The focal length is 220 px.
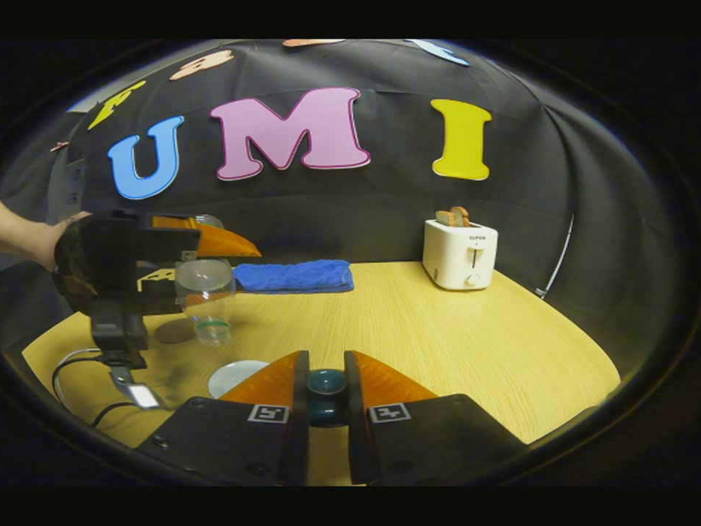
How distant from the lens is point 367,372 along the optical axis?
10.6cm

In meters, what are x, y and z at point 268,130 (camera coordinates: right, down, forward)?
(-0.175, -0.361, 0.393)

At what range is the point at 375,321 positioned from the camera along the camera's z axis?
1.150 ft

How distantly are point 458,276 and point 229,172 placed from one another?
23.72 inches

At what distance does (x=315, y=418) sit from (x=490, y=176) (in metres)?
0.694

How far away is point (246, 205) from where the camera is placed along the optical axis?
0.512 metres

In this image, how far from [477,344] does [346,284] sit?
11.98 inches

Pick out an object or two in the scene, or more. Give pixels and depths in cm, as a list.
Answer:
- white toaster [459, 253]: 40.9 cm
- blue towel [293, 276]: 50.4 cm

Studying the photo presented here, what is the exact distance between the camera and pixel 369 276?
54.1cm

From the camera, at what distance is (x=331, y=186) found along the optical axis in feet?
1.652

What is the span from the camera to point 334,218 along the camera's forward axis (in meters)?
0.555

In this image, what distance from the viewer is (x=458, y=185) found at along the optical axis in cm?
50.2

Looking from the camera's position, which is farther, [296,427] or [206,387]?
[206,387]

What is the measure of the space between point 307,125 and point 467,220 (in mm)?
443

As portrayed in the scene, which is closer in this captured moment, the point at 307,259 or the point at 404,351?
the point at 404,351

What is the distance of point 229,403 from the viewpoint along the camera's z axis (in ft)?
0.187

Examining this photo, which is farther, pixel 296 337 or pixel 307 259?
pixel 307 259

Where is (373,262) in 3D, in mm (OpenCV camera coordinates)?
(66, -2, 636)
